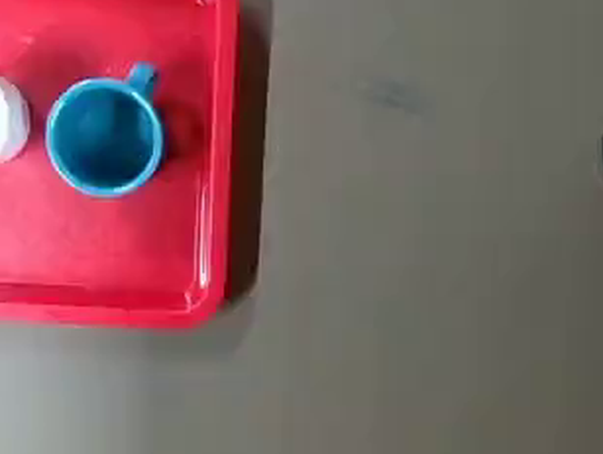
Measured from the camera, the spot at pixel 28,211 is 57.3 cm away.
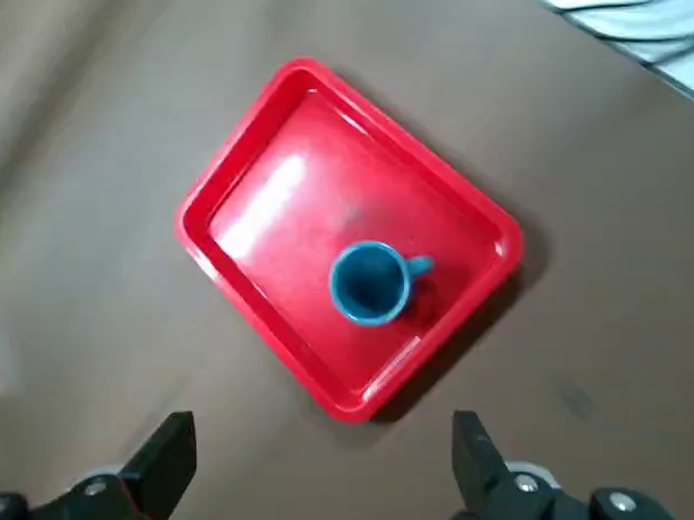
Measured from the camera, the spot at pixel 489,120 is 43.2 cm away.
